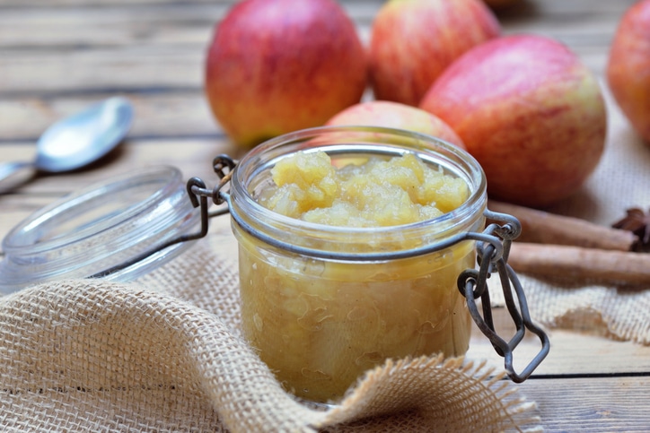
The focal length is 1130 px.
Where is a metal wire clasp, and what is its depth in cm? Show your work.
Pixel: (508, 283)
Edges: (485, 212), (519, 382)
Size in pixels = sqrt((519 - 485)**2 + (382 - 212)**2) = 173 px
Actual size ~ 5.3 cm
Depth = focal length * actual size / size in pixels = 1130 * 5.3 / 173 = 34.6 cm
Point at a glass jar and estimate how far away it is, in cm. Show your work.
Pixel: (350, 268)
Edges: (261, 357), (466, 152)
Size in pixels = sqrt((466 - 261)**2 + (357 - 152)**2) = 290 px
Actual size ~ 9.1 cm
Depth = focal length * actual size / size in pixels = 1130 * 9.1 / 290 = 35.5 cm
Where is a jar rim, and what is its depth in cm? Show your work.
Pixel: (355, 145)
Edges: (232, 179), (483, 172)
Size in pixels = sqrt((483 - 232)**2 + (179 - 172)**2) = 251 px
Actual size ~ 8.7 cm
Depth = focal length * actual size / size in pixels = 1130 * 8.7 / 251 = 39.2 cm
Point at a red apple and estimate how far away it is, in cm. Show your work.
Pixel: (525, 116)
Edges: (464, 55), (584, 178)
Size in pixels = sqrt((584 - 464)**2 + (178 - 55)**2) = 172 px
Actual size ~ 7.4 cm
Depth = focal length * actual size / size in pixels = 1130 * 7.4 / 172 = 48.6 cm
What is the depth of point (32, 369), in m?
0.376
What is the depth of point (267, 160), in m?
0.393
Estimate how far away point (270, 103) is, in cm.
53.6
